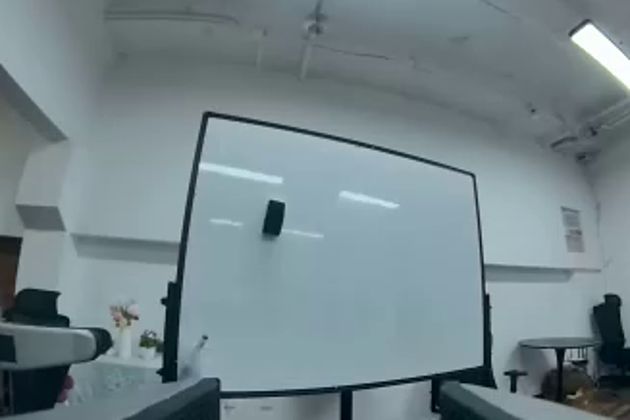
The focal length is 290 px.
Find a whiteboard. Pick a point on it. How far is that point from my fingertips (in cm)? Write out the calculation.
Where the fingertips would meet: pixel (307, 378), depth ~ 10.7 cm
Whiteboard: pixel (332, 272), depth ~ 96.7 cm
Ahead = object depth - fingertip depth = 96.7 - 10.7 = 86.0 cm
Right of the fingertips ~ 3.0 cm
Down from the fingertips ~ 5.1 cm
Straight-line distance = sqrt(ahead**2 + right**2 + down**2) = sqrt(86.0**2 + 3.0**2 + 5.1**2) = 86.2 cm
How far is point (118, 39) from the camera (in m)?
1.942
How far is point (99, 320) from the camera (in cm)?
175.8
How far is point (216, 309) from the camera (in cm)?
82.5
